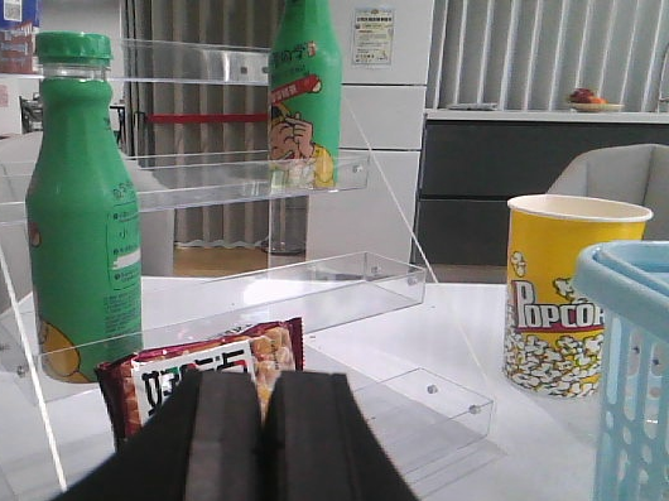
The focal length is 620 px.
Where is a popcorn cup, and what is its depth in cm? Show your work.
Position in the image: (552, 340)
Opposite edges: (566, 396), (581, 197)
Apparent size = sqrt((581 - 566)**2 + (396 - 197)**2) = 200 px
Real size ~ 19.6 cm
Distance = focal length * real size / apparent size = 620 * 19.6 / 200 = 60.8 cm
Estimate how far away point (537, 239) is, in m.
0.558
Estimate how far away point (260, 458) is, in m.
0.088
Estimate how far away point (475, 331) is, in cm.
75.7
